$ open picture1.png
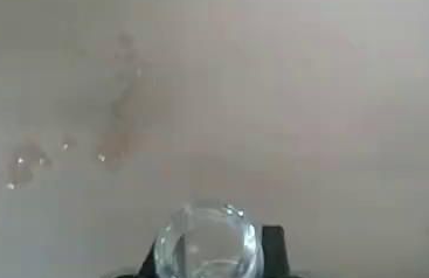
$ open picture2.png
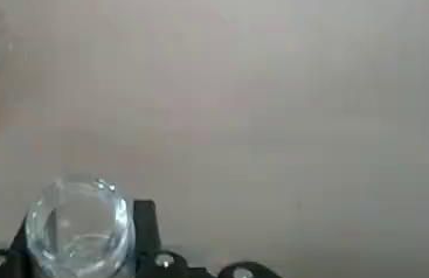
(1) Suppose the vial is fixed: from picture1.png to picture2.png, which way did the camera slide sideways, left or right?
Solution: right
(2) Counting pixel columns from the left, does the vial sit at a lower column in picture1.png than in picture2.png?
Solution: no
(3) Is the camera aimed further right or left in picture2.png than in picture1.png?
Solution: right
